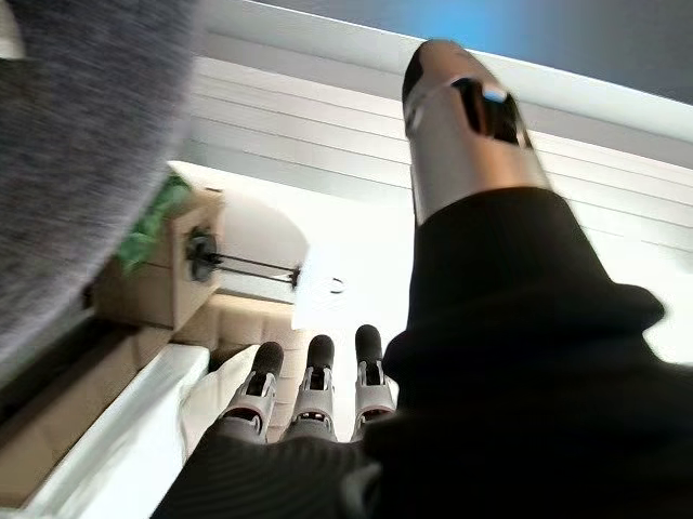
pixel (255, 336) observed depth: 1.5 metres
